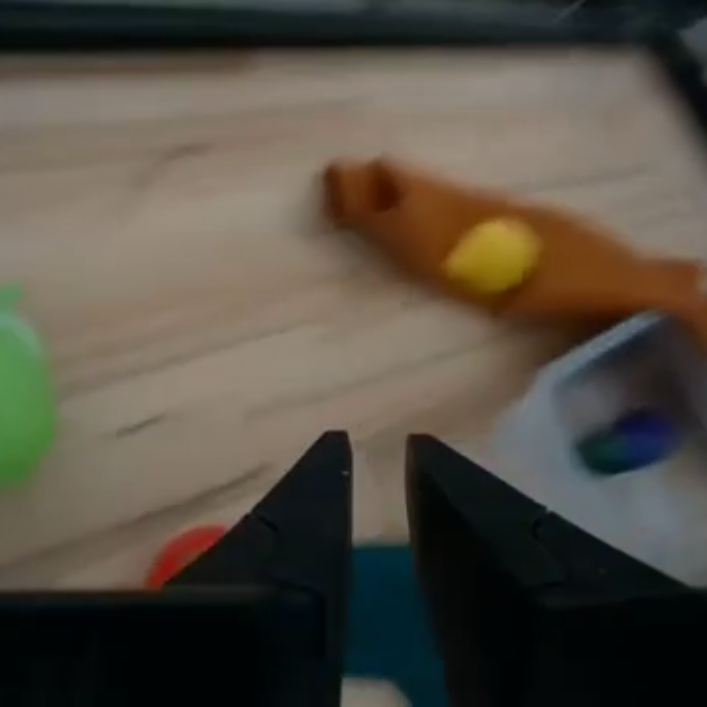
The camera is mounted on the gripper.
**Question:** Sideways distance, fingertips to the yellow fruit? Use m. Roughly is fine.
**Answer:** Maybe 0.09 m right.

**Question:** How far are the gripper fingertips from the orange cloth at (596, 283)? Use m. Roughly is fine.
**Answer:** About 0.33 m straight-line.

**Question:** how far till the fingertips are even with the yellow fruit
Use m. Roughly is fine.
**Answer:** About 0.29 m along the axis.

